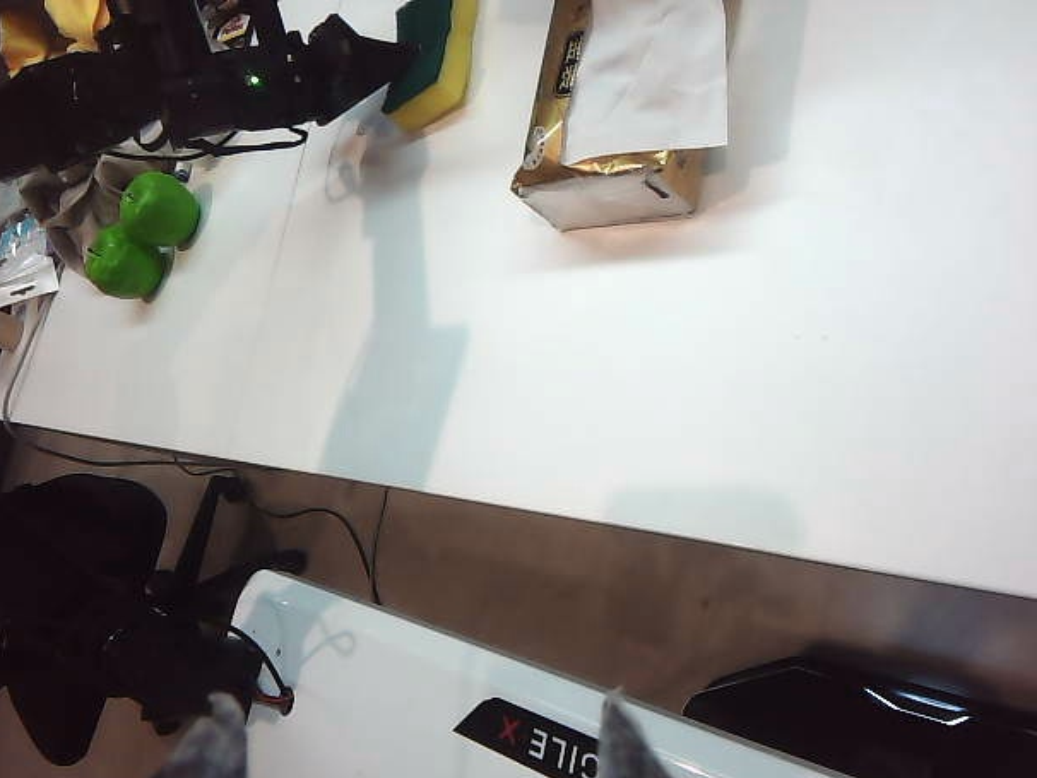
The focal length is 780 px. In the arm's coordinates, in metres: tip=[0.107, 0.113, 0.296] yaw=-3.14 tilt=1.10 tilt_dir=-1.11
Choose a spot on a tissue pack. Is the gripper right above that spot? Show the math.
Tissue pack: at (632, 187)
Where the gripper would land: (981, 725)
Offset right in the picture ≈ -0.106 m
Offset up in the picture ≈ 0.264 m
Picture right, in the arm's axes = (cos(yaw), sin(yaw)) = (cos(-3.14), sin(-3.14)) = (-1.000, -0.002)
Picture up, in the arm's axes = (-sin(yaw), cos(yaw)) = (0.002, -1.000)
Move = offset right × picture right + offset up × picture up = -0.106 × (-1.000, -0.002) + 0.264 × (0.002, -1.000) = (0.107, -0.264) m
Goal = tip + move = (0.107, 0.113) + (0.107, -0.264) = (0.214, -0.151) m
Distance to move = √(0.107² + (-0.264)²) = 0.285 m
Lined up (within 0.02 m)? 0.285 ≥ 0.02, so no
